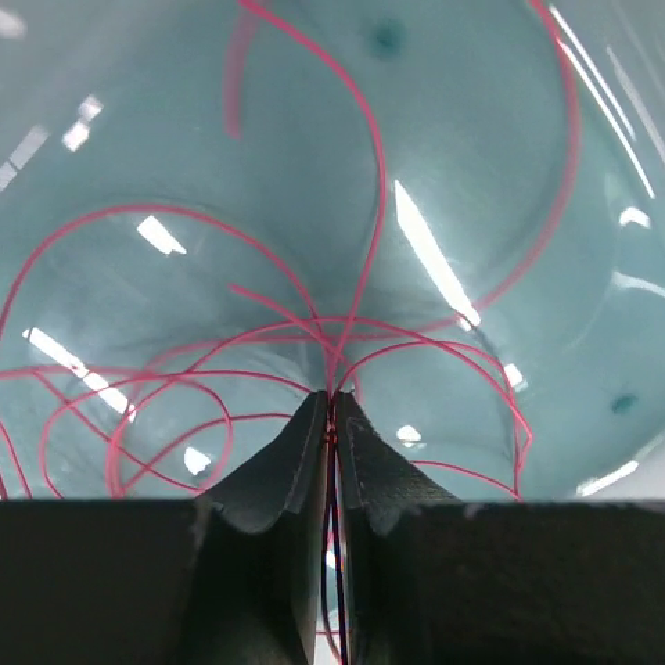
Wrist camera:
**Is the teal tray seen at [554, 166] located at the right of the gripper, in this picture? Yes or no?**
yes

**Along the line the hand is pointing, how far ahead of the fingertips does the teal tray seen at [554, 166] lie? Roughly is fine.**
About 0.03 m.

